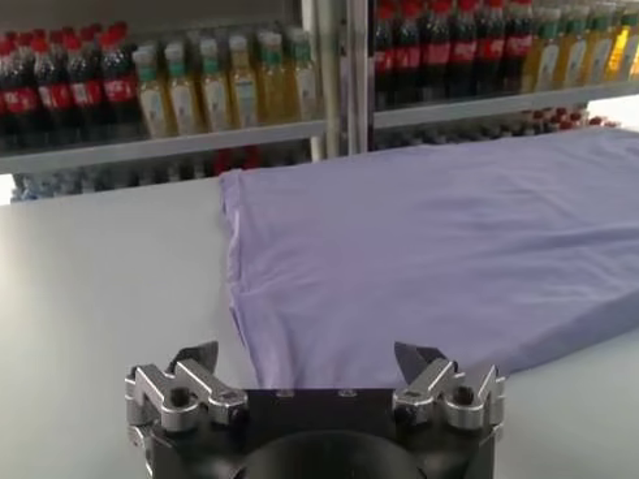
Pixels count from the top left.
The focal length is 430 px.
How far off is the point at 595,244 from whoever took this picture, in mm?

It's 361 millimeters away.

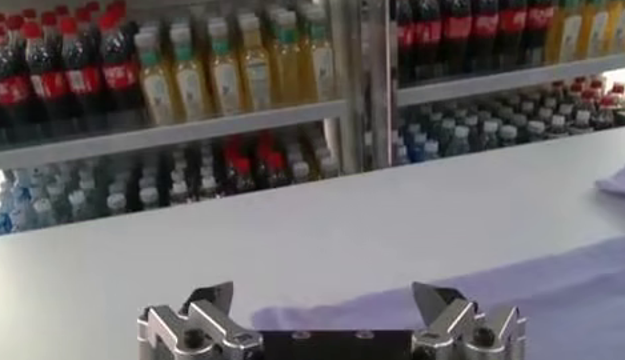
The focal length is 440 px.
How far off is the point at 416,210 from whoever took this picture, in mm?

It's 420 millimeters away.

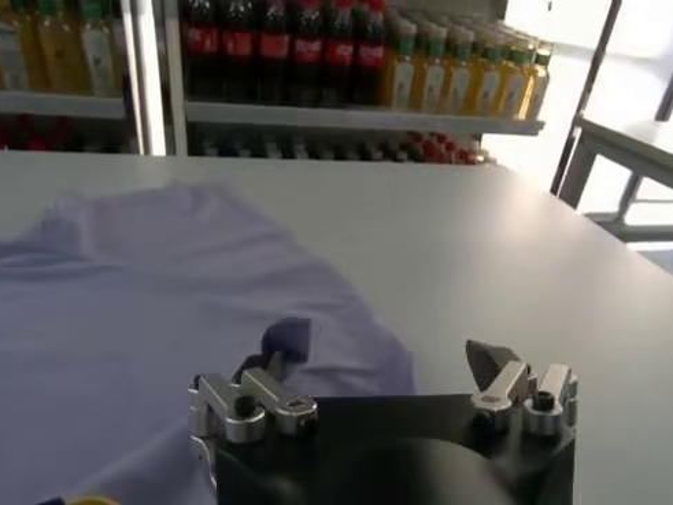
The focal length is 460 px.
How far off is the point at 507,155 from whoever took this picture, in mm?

It's 1831 millimeters away.

